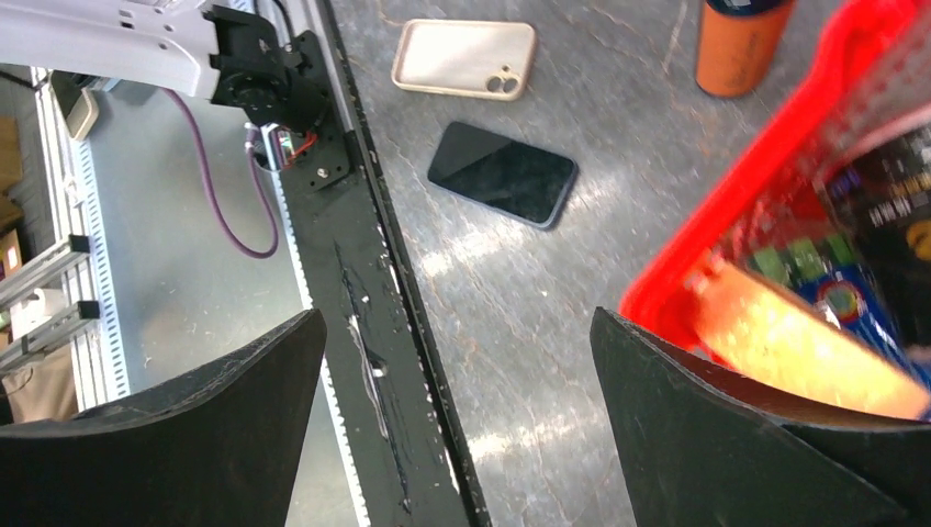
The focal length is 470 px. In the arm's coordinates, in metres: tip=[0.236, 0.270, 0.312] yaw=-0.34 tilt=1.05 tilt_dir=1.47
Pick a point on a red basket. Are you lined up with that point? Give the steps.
Red basket: pixel (864, 87)
Going straight down, the gripper lands at: (589, 319)
Error right in the picture ≈ 0.138 m
Error up in the picture ≈ 0.088 m
Picture right, in the arm's axes = (cos(yaw), sin(yaw)) = (cos(-0.34), sin(-0.34)) = (0.943, -0.333)
Picture up, in the arm's axes = (-sin(yaw), cos(yaw)) = (0.333, 0.943)
Move = error right × picture right + error up × picture up = 0.138 × (0.943, -0.333) + 0.088 × (0.333, 0.943) = (0.159, 0.037) m
Goal = tip + move = (0.236, 0.270) + (0.159, 0.037) = (0.395, 0.307) m
Length of the move = √(0.159² + 0.037²) = 0.163 m
Lined up (within 0.02 m)? 0.163 ≥ 0.02, so no
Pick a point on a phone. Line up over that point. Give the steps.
Phone: pixel (505, 175)
Going straight down, the gripper lands at: (589, 319)
Error right in the picture ≈ -0.072 m
Error up in the picture ≈ 0.141 m
Picture right, in the arm's axes = (cos(yaw), sin(yaw)) = (cos(-0.34), sin(-0.34)) = (0.943, -0.333)
Picture up, in the arm's axes = (-sin(yaw), cos(yaw)) = (0.333, 0.943)
Move = error right × picture right + error up × picture up = -0.072 × (0.943, -0.333) + 0.141 × (0.333, 0.943) = (-0.021, 0.157) m
Goal = tip + move = (0.236, 0.270) + (-0.021, 0.157) = (0.215, 0.427) m
Length of the move = √((-0.021)² + 0.157²) = 0.158 m
Lined up to begin with (within 0.02 m)? 0.158 ≥ 0.02, so no
